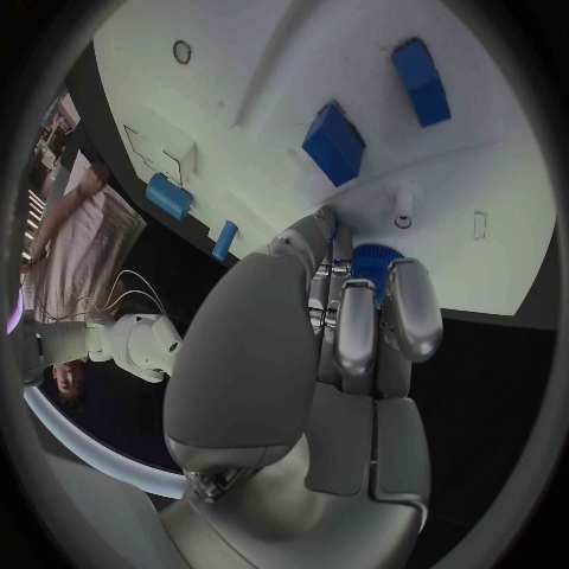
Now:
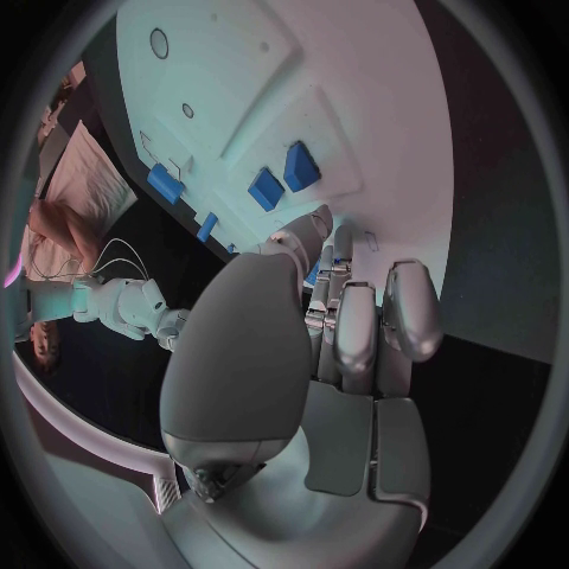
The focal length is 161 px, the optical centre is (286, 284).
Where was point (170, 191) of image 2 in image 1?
[173, 204]
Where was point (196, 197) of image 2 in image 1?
[207, 207]
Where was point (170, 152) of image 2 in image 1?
[163, 143]
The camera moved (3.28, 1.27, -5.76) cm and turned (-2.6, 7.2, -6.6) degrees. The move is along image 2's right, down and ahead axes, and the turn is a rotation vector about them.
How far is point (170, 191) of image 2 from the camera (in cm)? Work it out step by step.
Same point in image 1: (173, 204)
Lens distortion: too large to triangulate
Depth ≈ 19.9 cm
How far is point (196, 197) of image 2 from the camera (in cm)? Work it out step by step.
Same point in image 1: (207, 207)
Lens distortion: too large to triangulate
Depth ≈ 23.5 cm
